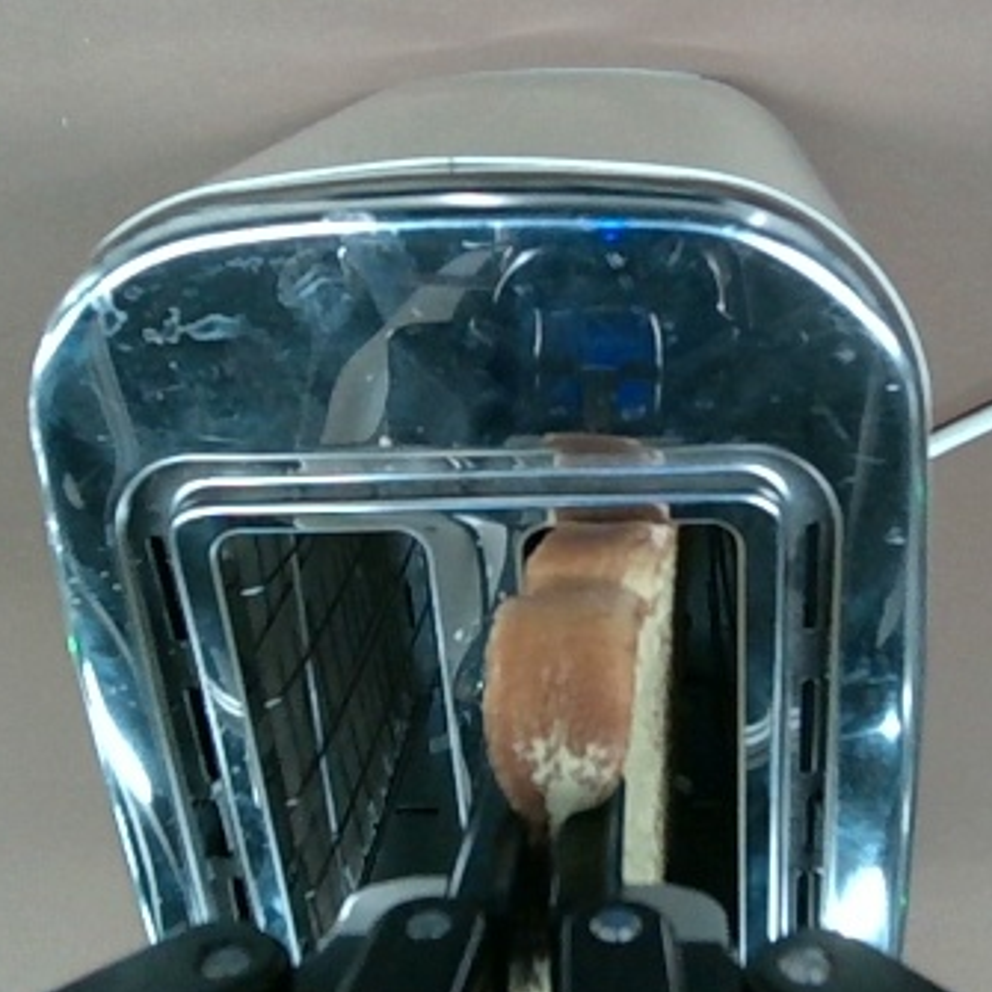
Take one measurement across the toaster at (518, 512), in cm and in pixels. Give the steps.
Actual size: about 14.6 cm
Opposite edges: (49, 516), (925, 510)
Size in the image = sqrt((925 - 49)^2 + (516 - 510)^2) = 876 px
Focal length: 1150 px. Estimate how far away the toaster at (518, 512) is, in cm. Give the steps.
Depth = focal length * actual size / size in the image = 1150 * 14.6 / 876 = 19.2 cm
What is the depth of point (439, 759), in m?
0.289
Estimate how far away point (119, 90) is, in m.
0.338
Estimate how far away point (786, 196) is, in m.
0.176
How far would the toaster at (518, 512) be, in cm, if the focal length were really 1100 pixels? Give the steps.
Depth = focal length * actual size / size in the image = 1100 * 14.6 / 876 = 18.3 cm
